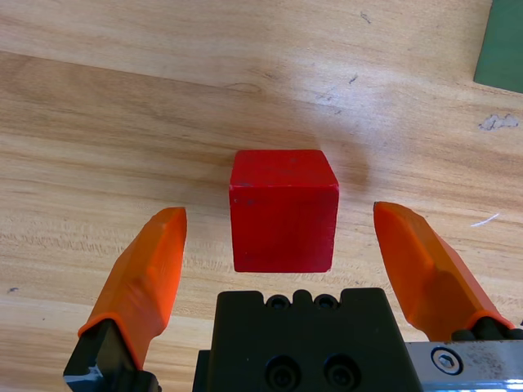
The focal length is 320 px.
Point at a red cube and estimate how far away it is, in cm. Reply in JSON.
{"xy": [283, 191], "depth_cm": 11.4}
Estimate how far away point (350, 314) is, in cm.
7.4
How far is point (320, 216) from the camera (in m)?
0.119
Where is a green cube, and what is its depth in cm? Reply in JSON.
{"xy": [500, 64], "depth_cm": 12.9}
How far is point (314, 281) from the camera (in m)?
0.186
